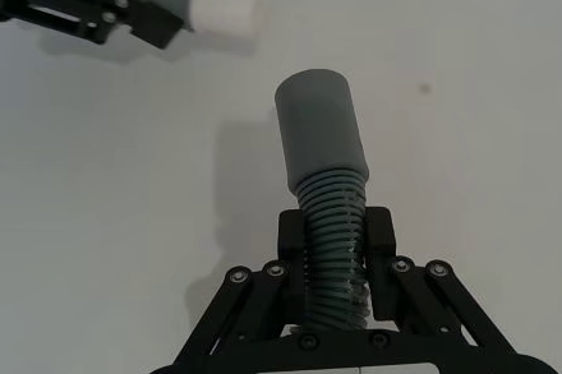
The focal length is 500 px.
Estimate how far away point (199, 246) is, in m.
0.21
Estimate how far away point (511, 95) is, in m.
0.25
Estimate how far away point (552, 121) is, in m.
0.24
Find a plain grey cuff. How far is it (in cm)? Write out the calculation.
Position in the image: (318, 128)
Edges: (280, 134), (357, 122)
Apparent span = √((357 − 280)² + (134 − 122)²) = 78 px
Physical span ≈ 2.8 cm
Distance from the camera = focal length × physical span ÷ apparent span = 500 × 2.8 ÷ 78 = 17.9 cm
